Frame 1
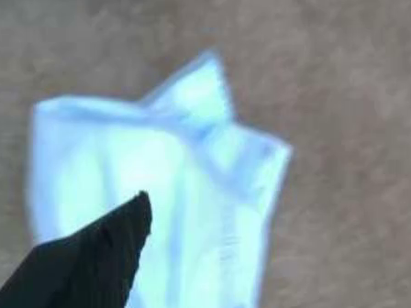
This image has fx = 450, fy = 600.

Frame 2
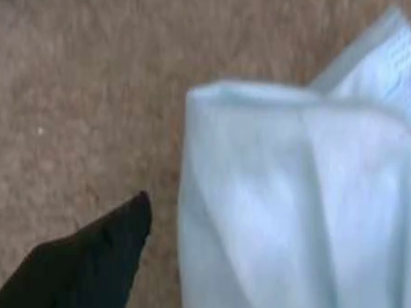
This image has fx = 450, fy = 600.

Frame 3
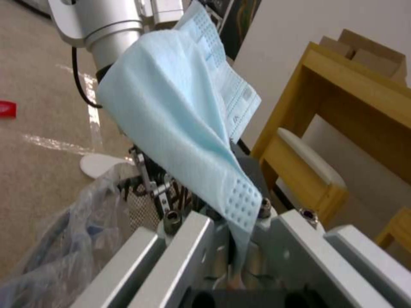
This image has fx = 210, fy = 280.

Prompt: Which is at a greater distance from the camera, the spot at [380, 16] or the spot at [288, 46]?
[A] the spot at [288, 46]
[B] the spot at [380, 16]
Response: [A]

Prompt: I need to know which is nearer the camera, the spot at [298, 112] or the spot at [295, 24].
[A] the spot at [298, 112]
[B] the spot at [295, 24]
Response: [A]

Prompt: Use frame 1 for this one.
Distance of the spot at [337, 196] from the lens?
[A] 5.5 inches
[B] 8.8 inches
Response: [B]

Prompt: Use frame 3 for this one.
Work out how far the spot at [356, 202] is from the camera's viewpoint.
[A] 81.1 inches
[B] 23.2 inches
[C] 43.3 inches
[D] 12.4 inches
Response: [C]

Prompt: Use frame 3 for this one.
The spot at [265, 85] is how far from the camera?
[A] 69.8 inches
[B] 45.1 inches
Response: [A]

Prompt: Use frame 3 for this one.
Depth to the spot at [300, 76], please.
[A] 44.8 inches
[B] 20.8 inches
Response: [A]

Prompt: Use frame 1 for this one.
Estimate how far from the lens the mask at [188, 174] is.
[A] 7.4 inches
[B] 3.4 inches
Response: [A]

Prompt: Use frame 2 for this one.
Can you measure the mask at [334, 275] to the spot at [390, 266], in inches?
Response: 0.6 inches.

